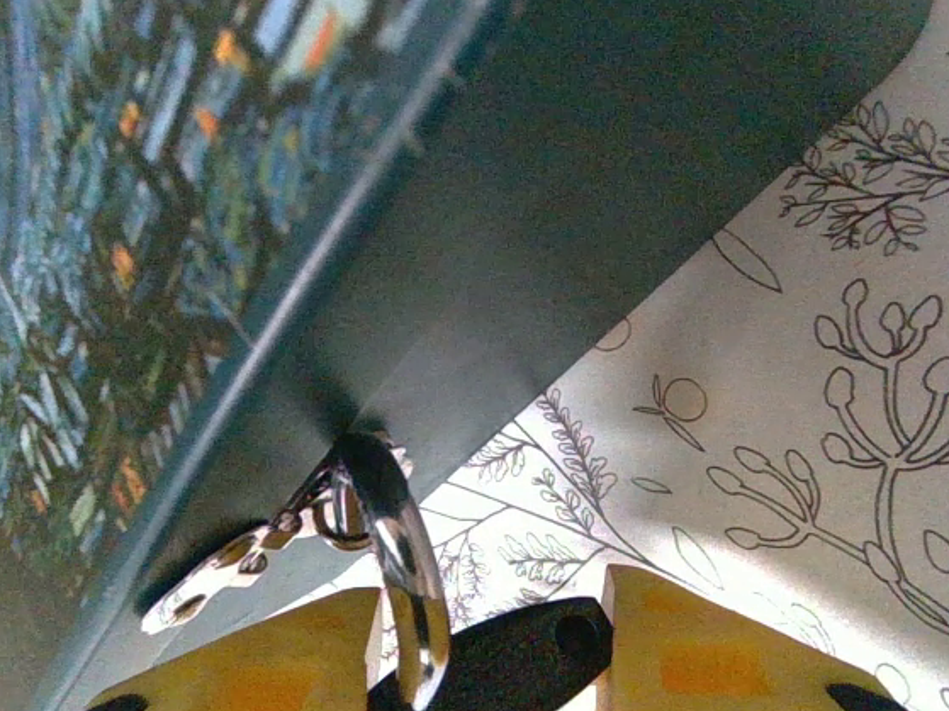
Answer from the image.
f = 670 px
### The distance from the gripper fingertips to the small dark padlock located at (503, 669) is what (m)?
~0.016 m

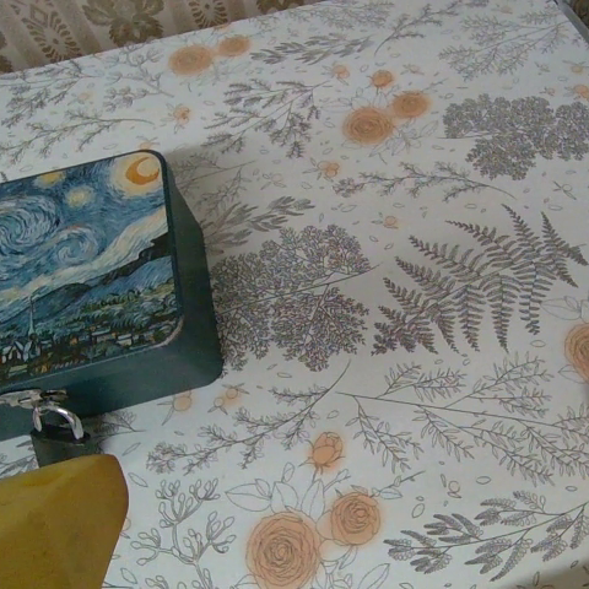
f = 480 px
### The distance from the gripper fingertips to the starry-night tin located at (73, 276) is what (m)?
~0.217 m

